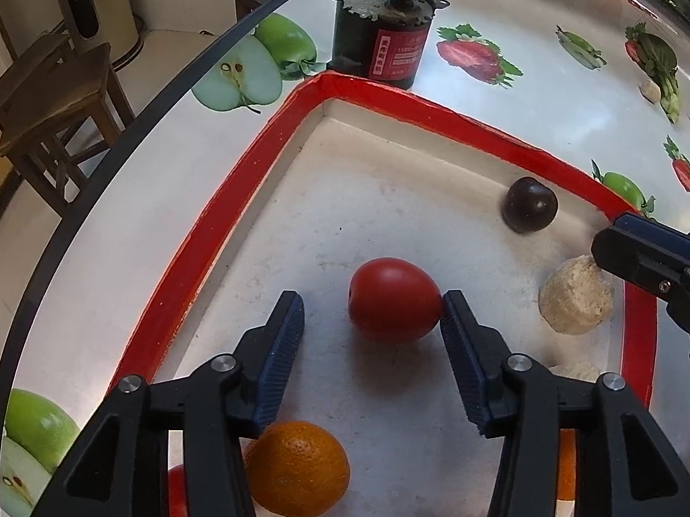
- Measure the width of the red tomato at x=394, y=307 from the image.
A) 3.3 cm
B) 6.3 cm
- A) 3.3 cm
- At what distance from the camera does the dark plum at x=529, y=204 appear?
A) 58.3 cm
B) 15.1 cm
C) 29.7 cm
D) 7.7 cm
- B) 15.1 cm
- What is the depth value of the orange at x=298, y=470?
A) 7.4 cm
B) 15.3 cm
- A) 7.4 cm
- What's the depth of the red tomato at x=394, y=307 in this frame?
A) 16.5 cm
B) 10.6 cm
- B) 10.6 cm
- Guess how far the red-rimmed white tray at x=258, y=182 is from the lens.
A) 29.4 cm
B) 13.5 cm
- B) 13.5 cm
